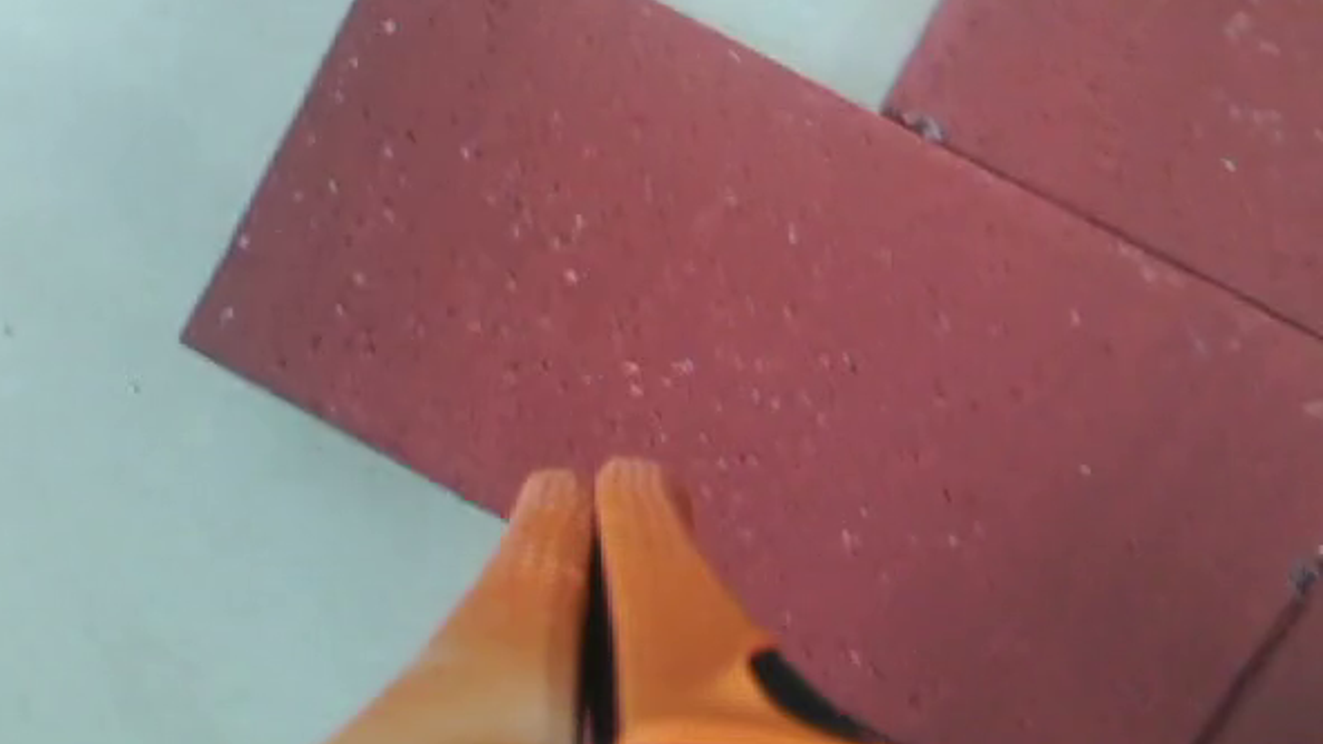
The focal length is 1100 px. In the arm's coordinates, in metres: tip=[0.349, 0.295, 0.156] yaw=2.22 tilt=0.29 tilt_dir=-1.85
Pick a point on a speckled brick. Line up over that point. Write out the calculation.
Speckled brick: at (787, 349)
Where the gripper would land: (690, 334)
Error right in the image ≈ 0.021 m
Error up in the image ≈ -0.002 m
Image right, in the arm's axes = (cos(yaw), sin(yaw)) = (cos(2.22), sin(2.22)) = (-0.605, 0.797)
Image up, in the arm's axes = (-sin(yaw), cos(yaw)) = (-0.797, -0.605)
Move = error right * image right + error up * image up = 0.021 * (-0.605, 0.797) + (-0.002) * (-0.797, -0.605) = (-0.011, 0.018) m
Goal = tip + move = (0.349, 0.295) + (-0.011, 0.018) = (0.338, 0.313) m
Distance to move = sqrt((-0.011)^2 + 0.018^2) = 0.021 m
Lined up already (within 0.02 m)? 0.021 >= 0.02, so no
